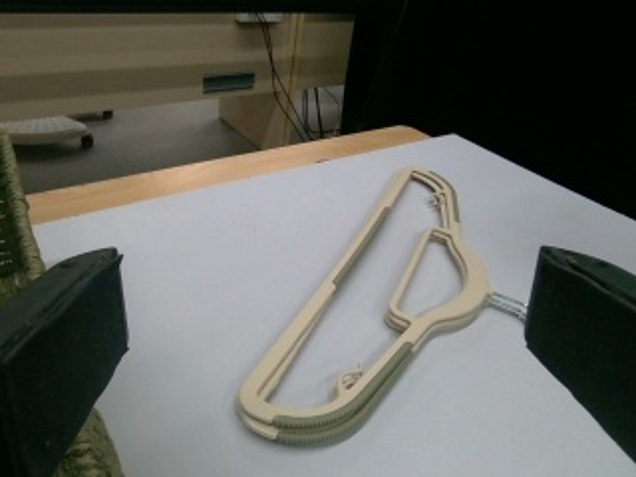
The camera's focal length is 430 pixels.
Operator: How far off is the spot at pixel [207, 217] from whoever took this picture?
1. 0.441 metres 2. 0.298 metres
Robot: 1. 0.441 metres
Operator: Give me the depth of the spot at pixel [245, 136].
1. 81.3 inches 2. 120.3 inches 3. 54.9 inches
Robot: 1. 81.3 inches
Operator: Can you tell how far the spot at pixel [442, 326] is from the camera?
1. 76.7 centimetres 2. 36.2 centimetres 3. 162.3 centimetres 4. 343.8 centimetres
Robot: 2. 36.2 centimetres
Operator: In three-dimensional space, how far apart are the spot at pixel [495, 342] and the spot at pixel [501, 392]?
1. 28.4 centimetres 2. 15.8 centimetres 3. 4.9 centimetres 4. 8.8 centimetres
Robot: 3. 4.9 centimetres
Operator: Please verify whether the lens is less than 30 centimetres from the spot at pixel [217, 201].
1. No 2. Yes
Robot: 1. No
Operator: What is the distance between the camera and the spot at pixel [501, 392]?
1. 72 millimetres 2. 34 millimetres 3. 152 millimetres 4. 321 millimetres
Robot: 4. 321 millimetres
